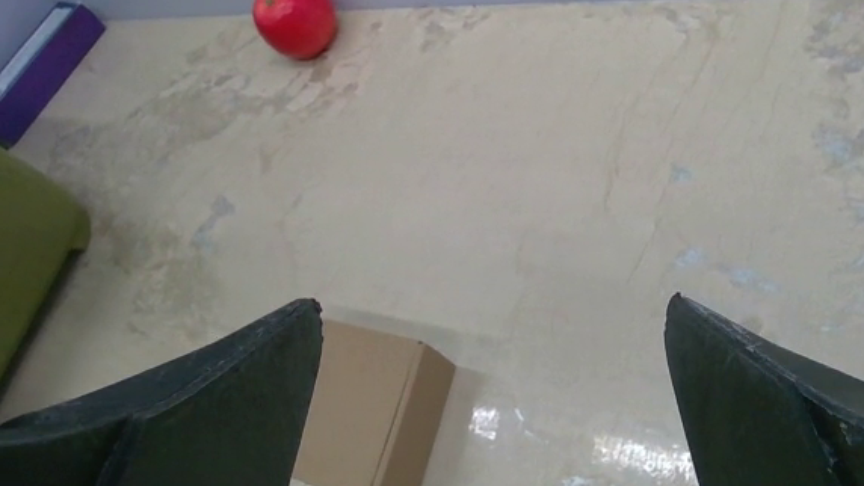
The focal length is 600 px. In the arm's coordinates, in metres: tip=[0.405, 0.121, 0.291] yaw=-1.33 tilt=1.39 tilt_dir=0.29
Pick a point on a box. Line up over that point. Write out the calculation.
Box: at (381, 394)
Going straight down, the gripper lands at: (610, 466)
Error right in the picture ≈ -0.132 m
Error up in the picture ≈ 0.040 m
Picture right, in the arm's axes = (cos(yaw), sin(yaw)) = (cos(-1.33), sin(-1.33)) = (0.238, -0.971)
Picture up, in the arm's axes = (-sin(yaw), cos(yaw)) = (0.971, 0.238)
Move = error right * picture right + error up * picture up = -0.132 * (0.238, -0.971) + 0.040 * (0.971, 0.238) = (0.007, 0.138) m
New position = tip + move = (0.405, 0.121) + (0.007, 0.138) = (0.412, 0.259) m
Length of the move = sqrt(0.007^2 + 0.138^2) = 0.138 m
Already lined up (within 0.02 m)? 0.138 >= 0.02, so no
